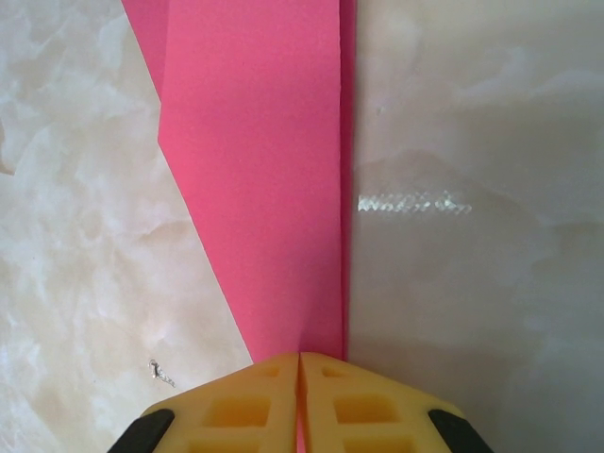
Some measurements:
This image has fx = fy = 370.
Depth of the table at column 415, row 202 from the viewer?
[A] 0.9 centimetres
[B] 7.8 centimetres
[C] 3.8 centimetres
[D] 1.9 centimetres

[B]

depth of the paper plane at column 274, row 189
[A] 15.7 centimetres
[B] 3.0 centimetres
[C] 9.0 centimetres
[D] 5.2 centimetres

[C]

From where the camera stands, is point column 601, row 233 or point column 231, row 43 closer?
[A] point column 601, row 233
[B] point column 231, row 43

[A]

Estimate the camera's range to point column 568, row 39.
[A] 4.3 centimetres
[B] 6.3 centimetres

[B]

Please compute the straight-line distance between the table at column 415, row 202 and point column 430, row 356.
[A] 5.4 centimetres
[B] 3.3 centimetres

[B]

